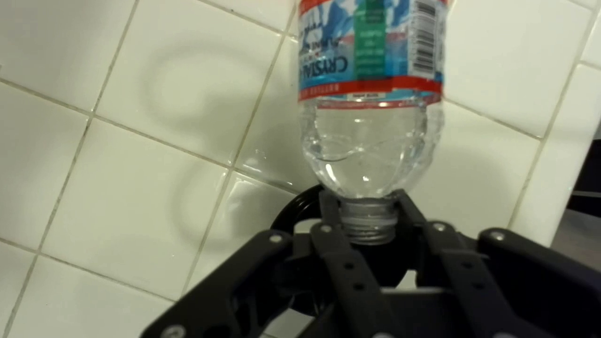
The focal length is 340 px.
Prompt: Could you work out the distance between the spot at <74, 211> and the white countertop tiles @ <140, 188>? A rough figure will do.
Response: Approx. 5 centimetres.

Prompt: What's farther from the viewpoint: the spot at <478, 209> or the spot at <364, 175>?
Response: The spot at <478, 209>.

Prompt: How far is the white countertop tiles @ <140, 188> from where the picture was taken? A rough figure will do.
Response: Approx. 26 centimetres.

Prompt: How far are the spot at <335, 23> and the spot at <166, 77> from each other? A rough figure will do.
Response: Approx. 17 centimetres.

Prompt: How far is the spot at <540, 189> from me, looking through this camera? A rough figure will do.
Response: Approx. 27 centimetres.

